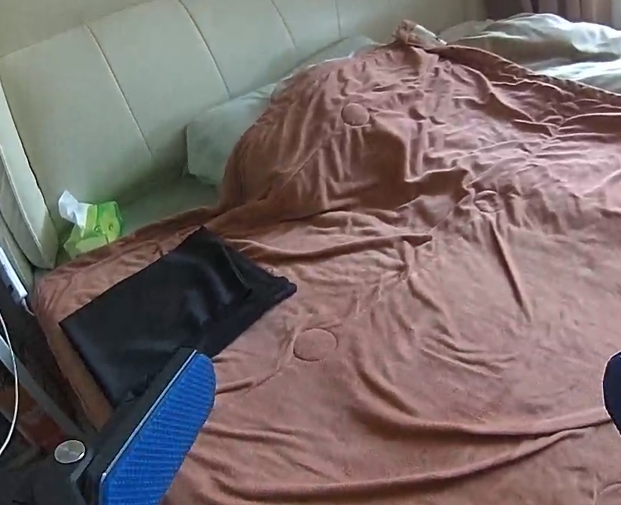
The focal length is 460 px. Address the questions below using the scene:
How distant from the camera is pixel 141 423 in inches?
3.59

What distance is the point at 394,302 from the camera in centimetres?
50.0

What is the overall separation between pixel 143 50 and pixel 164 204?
33.1 cm

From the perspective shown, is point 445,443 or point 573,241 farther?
point 573,241

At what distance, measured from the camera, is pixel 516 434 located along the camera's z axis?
1.134 feet

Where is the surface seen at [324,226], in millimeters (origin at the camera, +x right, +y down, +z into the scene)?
(19, -34, 643)

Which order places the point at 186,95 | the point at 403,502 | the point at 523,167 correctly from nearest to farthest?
the point at 403,502 < the point at 523,167 < the point at 186,95

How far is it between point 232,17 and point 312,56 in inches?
9.82

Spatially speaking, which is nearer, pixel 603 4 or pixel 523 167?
pixel 523 167

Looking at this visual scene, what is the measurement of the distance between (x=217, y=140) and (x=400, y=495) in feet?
2.404

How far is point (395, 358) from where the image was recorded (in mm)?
437

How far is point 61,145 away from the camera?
0.840 meters

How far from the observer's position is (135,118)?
0.925 m

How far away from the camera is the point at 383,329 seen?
47.0 cm

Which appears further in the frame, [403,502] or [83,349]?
[83,349]

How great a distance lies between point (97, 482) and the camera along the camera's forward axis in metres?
0.074

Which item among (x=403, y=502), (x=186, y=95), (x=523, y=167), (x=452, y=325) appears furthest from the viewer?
(x=186, y=95)

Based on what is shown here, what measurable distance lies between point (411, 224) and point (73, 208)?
24.23 inches

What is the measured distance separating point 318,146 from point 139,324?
372mm

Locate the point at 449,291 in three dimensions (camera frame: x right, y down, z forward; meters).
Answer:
(0.146, 0.043, 0.496)

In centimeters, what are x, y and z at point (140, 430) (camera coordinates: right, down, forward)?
(-3.6, 3.6, 9.0)

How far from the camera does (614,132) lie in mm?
676

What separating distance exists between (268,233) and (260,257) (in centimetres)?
5.8
